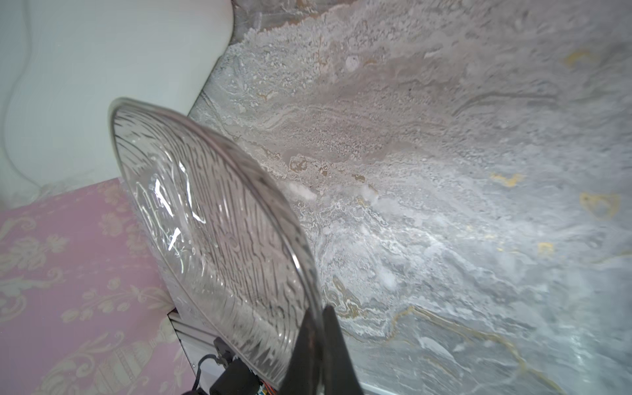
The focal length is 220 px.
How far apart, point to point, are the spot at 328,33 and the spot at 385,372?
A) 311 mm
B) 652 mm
A) 311 mm
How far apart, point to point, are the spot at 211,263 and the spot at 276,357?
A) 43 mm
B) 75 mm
B) 75 mm
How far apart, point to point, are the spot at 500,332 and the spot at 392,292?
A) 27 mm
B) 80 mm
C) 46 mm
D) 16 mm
B) 80 mm
